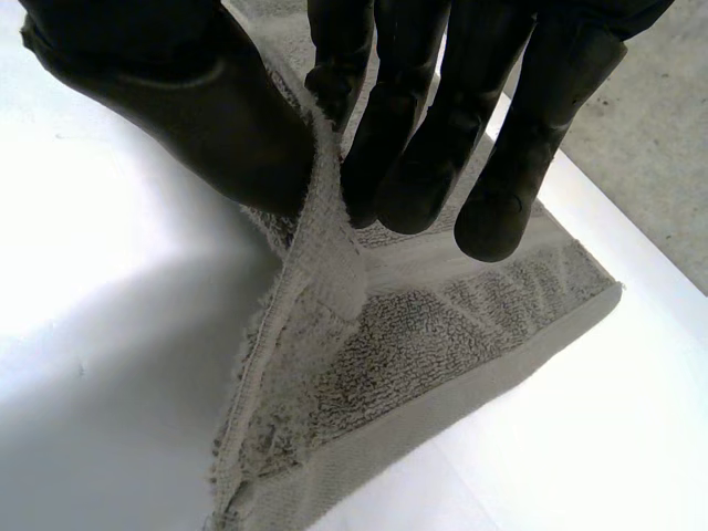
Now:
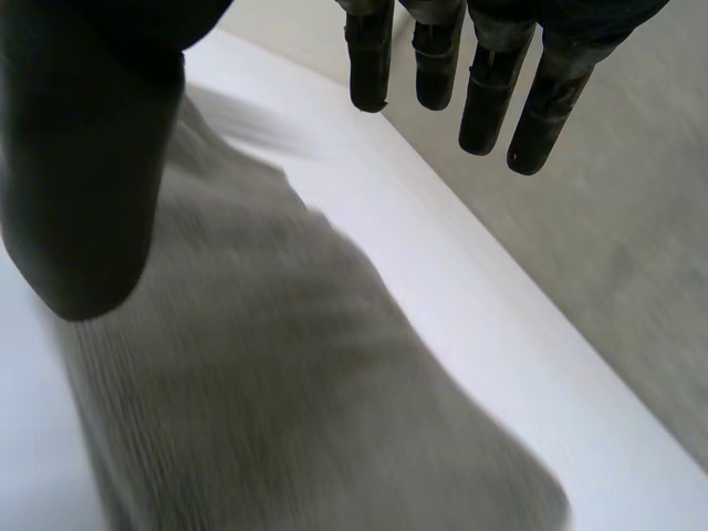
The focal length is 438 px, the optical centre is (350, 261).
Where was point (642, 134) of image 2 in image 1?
out of view
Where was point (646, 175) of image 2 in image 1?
out of view
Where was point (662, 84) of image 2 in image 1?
out of view
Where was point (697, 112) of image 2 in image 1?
out of view
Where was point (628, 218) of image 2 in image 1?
out of view
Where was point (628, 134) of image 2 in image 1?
out of view
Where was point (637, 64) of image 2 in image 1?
out of view
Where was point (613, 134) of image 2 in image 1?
out of view
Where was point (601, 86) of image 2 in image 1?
out of view
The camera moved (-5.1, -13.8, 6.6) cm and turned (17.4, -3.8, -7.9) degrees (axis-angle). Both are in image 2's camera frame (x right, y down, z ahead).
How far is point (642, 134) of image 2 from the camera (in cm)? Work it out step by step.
Same point in image 1: out of view, so can't triangulate
Depth by eye ≈ 57.2 cm
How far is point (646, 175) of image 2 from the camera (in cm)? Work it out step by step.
Same point in image 1: out of view, so can't triangulate
Depth by eye ≈ 56.7 cm
